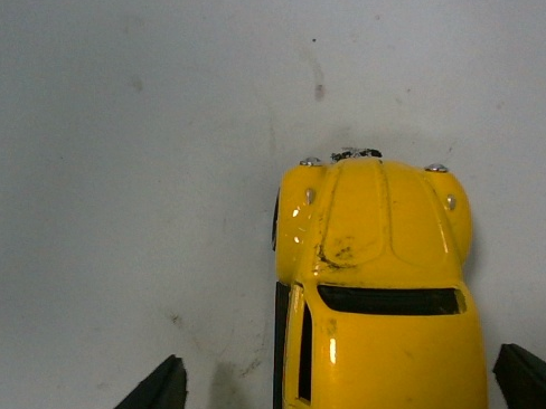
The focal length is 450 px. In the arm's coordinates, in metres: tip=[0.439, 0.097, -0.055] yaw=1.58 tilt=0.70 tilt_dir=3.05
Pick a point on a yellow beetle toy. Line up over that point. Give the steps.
Yellow beetle toy: pixel (380, 357)
Going straight down, the gripper lands at: (320, 359)
Error right in the image ≈ 0.009 m
Error up in the image ≈ 0.001 m
Image right, in the arm's axes = (cos(yaw), sin(yaw)) = (cos(1.58), sin(1.58)) = (-0.009, 1.000)
Image up, in the arm's axes = (-sin(yaw), cos(yaw)) = (-1.000, -0.009)
Move = error right * image right + error up * image up = 0.009 * (-0.009, 1.000) + 0.001 * (-1.000, -0.009) = (-0.001, 0.009) m
New position = tip + move = (0.439, 0.097) + (-0.001, 0.009) = (0.438, 0.106) m
Distance to move = sqrt((-0.001)^2 + 0.009^2) = 0.009 m
Lined up before moving (within 0.02 m)? 0.009 < 0.02, so yes
